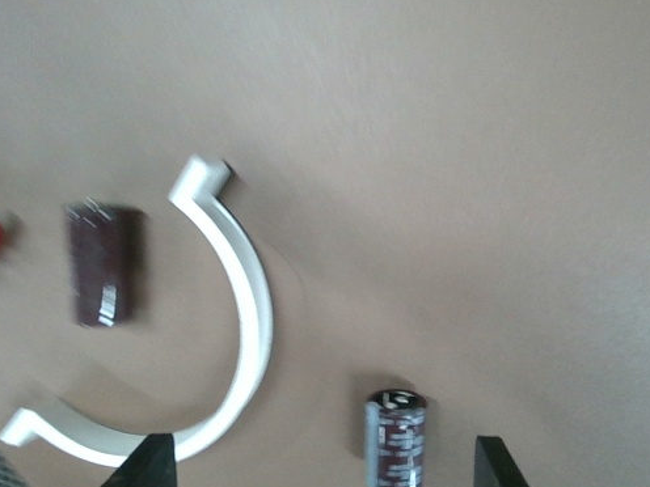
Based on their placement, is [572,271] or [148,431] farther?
[148,431]

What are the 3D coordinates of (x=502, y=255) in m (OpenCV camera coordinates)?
(0.087, 0.006, 0.244)

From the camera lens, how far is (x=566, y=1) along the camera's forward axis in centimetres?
22.6

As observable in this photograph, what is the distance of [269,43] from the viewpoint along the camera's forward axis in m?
0.255

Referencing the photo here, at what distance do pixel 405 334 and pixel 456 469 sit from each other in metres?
0.080

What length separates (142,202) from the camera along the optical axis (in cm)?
27.9

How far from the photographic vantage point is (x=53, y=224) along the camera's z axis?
0.292 metres

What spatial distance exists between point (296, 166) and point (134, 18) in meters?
0.111

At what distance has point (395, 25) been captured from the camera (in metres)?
0.242

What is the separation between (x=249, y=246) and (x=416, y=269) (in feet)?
0.284

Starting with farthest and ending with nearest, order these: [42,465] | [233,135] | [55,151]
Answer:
[42,465] > [55,151] > [233,135]

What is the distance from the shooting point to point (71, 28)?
274 millimetres

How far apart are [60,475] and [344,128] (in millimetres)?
271

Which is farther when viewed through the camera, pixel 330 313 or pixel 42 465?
pixel 42 465

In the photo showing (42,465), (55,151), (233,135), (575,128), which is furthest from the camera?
(42,465)

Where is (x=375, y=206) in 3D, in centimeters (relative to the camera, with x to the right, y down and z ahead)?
(2.5, -1.8, 25.4)

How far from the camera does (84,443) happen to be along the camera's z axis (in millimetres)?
283

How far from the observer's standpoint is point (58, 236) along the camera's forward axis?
0.292 meters

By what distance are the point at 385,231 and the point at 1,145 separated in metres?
0.216

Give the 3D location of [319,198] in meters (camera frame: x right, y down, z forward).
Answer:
(-0.003, -0.023, 0.259)

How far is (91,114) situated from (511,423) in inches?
10.80

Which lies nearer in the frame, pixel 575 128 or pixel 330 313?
pixel 575 128

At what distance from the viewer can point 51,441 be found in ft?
0.926
